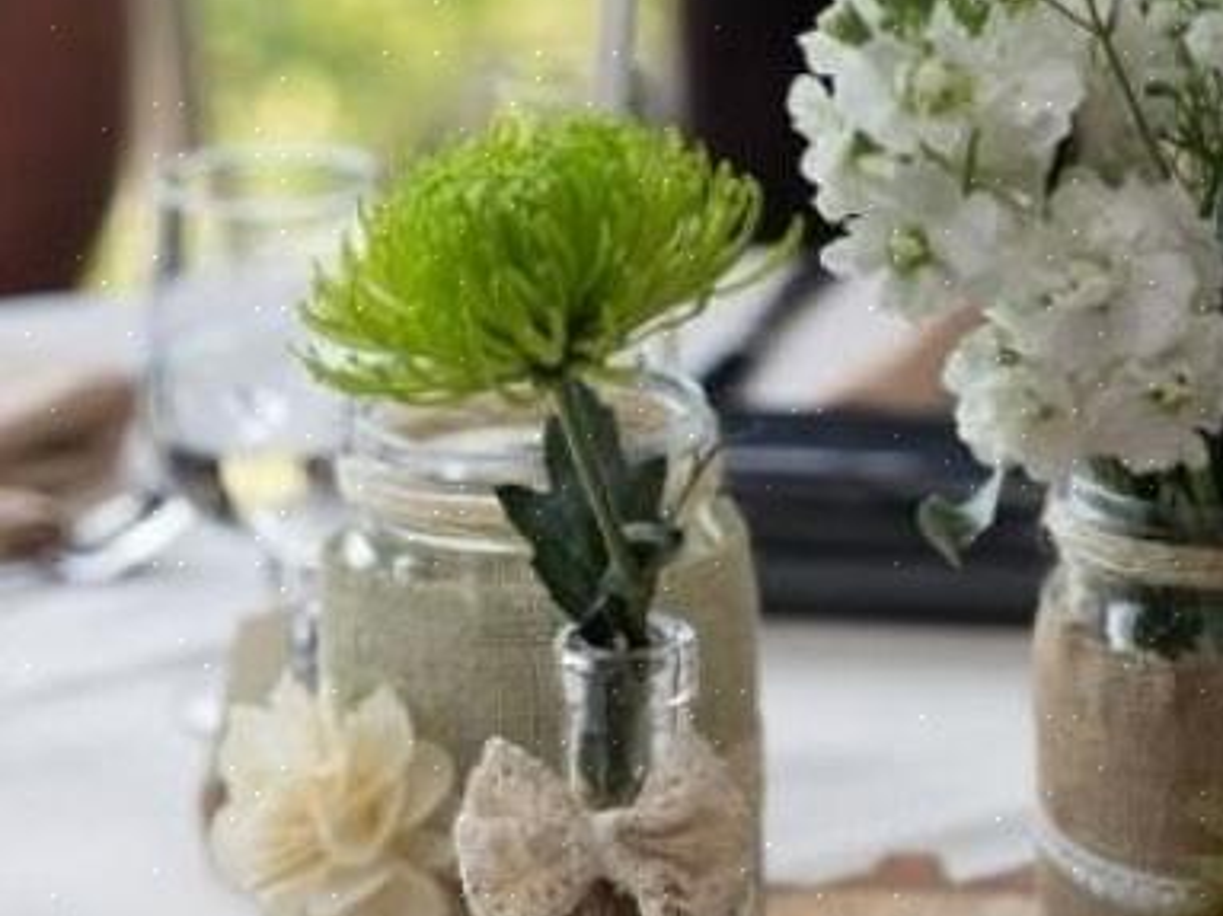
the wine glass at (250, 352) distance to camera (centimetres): 155
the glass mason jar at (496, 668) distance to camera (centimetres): 126
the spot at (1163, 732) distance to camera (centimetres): 123
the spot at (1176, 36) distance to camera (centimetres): 117
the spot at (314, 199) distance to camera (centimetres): 155
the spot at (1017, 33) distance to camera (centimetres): 112
